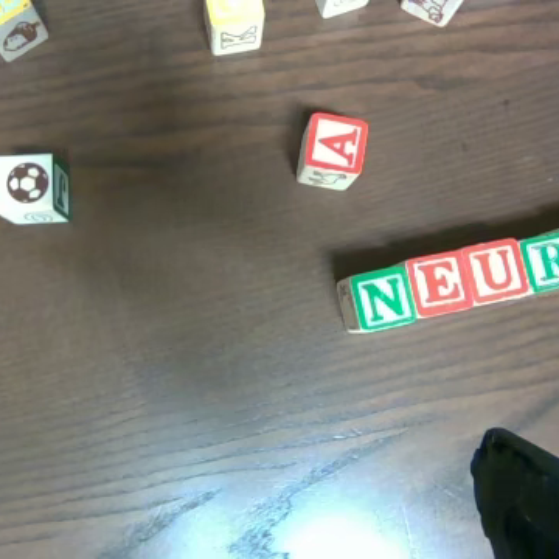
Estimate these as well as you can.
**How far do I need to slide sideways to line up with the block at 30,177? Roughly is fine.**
Left by 4 in

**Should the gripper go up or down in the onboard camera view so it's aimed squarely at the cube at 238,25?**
Up

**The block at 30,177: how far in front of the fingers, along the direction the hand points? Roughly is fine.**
Approximately 7 in

